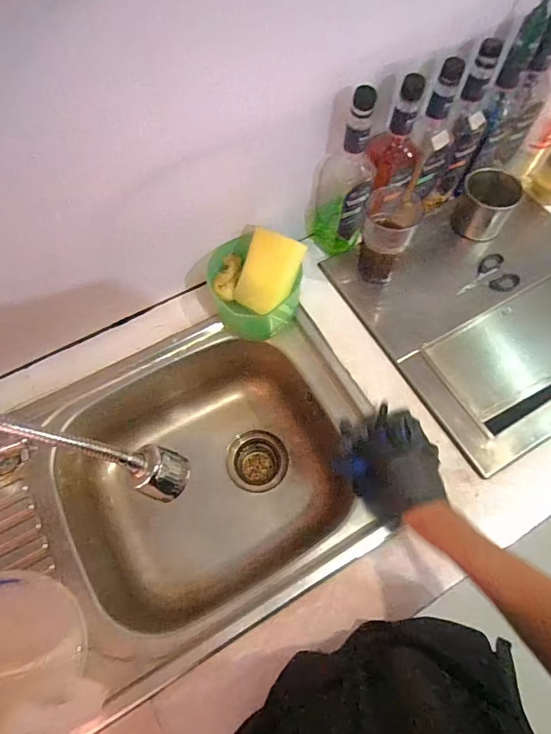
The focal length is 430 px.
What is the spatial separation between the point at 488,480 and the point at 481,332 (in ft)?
0.788

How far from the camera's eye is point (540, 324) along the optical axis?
0.730m

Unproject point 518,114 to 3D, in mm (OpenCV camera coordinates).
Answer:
(415, -432, 737)

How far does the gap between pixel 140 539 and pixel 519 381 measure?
0.668 metres

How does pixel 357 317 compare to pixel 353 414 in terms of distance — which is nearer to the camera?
pixel 353 414

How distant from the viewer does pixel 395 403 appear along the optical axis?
672 mm

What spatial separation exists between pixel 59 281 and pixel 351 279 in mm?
474

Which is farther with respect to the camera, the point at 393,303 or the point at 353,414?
the point at 393,303

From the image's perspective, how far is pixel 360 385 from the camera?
69.1cm

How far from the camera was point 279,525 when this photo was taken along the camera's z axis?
0.762 metres

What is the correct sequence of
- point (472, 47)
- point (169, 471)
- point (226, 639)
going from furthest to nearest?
point (472, 47) > point (226, 639) > point (169, 471)

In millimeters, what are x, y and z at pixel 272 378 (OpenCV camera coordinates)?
(-6, 21, 806)

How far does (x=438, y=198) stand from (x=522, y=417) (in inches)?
16.84

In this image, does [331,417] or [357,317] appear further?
[357,317]

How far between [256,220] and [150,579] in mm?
636

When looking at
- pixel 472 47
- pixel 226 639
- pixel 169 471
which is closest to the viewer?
pixel 169 471

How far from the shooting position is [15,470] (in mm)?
626

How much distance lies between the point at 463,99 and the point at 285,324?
17.49 inches

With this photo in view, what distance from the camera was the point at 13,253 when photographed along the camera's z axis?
1.987 ft

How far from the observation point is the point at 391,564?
22.59 inches

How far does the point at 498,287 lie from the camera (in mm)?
742

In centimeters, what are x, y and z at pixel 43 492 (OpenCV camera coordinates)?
(-32.4, 17.6, 60.3)

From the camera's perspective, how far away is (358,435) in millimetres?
624
